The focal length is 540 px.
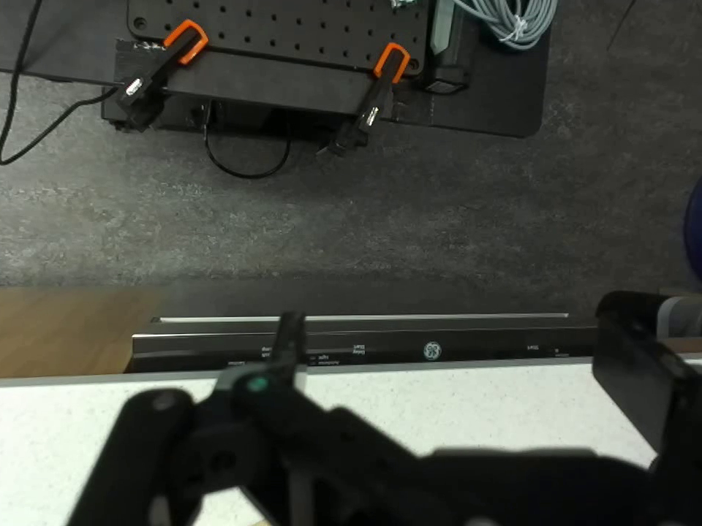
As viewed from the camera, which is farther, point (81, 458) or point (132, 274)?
point (132, 274)

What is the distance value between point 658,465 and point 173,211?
1402 mm

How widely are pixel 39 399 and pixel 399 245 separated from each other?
113.2cm

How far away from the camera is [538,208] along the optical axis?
1.591 metres

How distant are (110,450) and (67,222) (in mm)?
1413

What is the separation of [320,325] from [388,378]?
0.124 meters

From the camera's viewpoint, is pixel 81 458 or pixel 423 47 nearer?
pixel 81 458

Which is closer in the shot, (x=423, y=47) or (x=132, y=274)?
(x=423, y=47)

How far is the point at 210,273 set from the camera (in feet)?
4.617

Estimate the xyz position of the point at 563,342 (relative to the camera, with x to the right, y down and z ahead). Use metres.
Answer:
(0.251, 0.094, 0.638)

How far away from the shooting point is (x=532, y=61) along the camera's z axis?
2.444 feet

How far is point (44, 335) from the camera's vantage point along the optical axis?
0.673 m

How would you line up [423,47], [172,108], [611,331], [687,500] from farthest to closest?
[172,108]
[423,47]
[611,331]
[687,500]

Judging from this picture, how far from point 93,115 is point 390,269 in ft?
2.832

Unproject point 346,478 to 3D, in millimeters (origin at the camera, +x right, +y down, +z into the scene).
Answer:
(-1, 33, 82)

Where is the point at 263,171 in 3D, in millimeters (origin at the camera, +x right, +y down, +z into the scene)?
(-232, -243, 1417)

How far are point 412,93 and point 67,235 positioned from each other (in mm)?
1021

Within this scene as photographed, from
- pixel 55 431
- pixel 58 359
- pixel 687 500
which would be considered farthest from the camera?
pixel 58 359

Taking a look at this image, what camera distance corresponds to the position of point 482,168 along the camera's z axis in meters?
1.543

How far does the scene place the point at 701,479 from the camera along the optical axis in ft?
0.266

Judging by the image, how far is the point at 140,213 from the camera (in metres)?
1.366

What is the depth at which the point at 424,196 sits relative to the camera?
1.511 m

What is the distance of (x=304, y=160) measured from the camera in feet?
4.712
